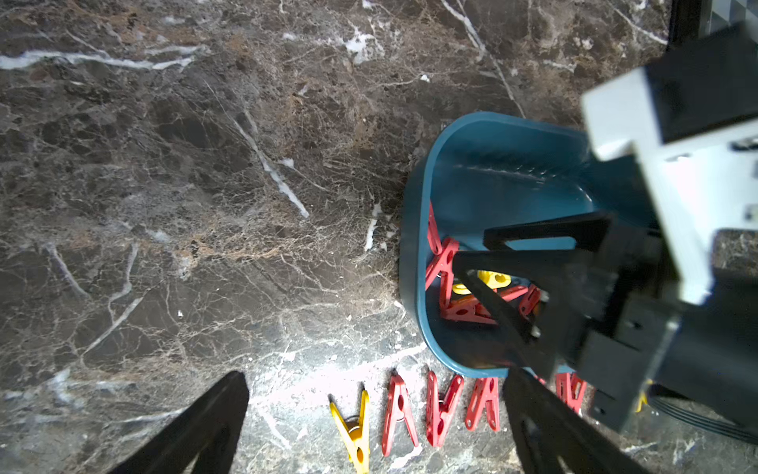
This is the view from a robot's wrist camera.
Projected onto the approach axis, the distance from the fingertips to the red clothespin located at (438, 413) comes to 7cm.
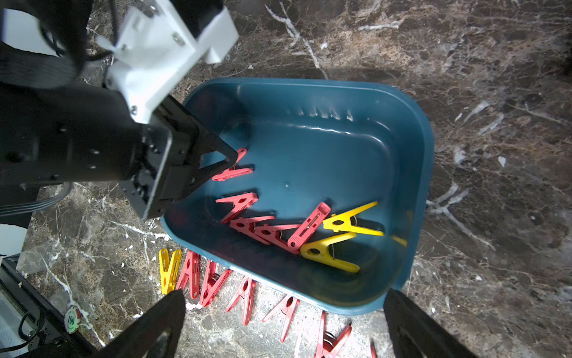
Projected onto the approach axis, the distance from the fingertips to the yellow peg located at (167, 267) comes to 14cm.
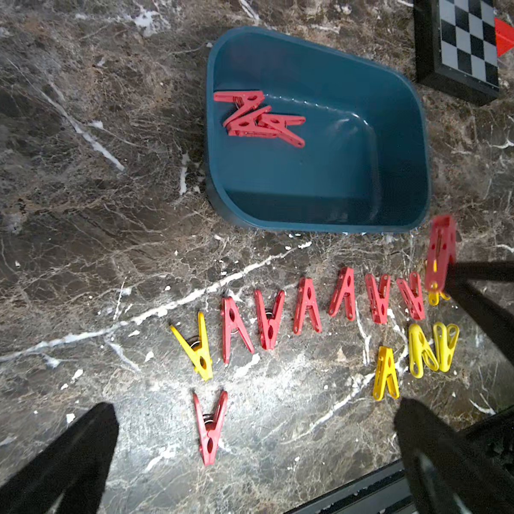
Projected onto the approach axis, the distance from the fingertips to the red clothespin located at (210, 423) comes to 10cm.
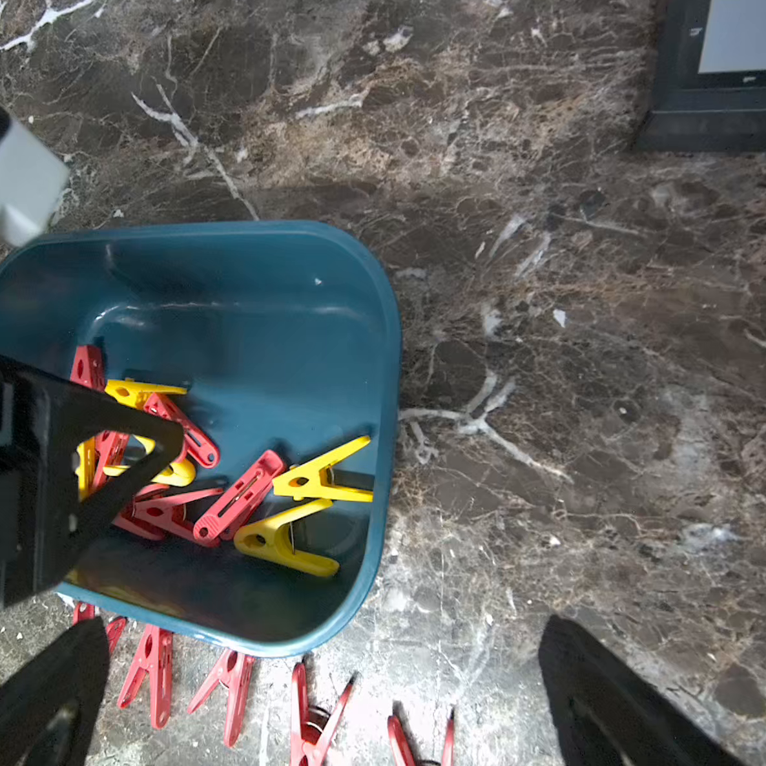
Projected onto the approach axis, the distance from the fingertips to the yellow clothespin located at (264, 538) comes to 11cm.
